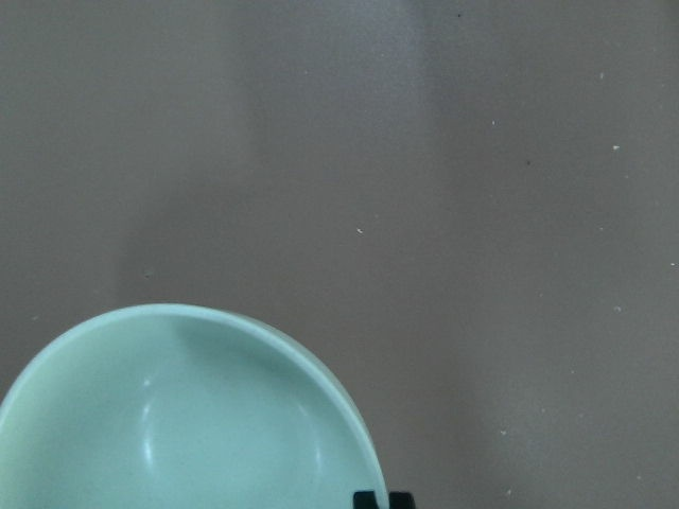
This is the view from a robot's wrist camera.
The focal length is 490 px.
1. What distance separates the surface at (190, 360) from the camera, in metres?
0.206 metres.
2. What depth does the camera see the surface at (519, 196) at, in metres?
0.252 metres.
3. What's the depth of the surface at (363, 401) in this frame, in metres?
0.265 metres.
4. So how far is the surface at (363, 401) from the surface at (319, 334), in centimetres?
4.3 centimetres.
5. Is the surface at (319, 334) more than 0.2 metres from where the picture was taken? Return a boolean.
True
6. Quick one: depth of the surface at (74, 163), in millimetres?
288 millimetres.
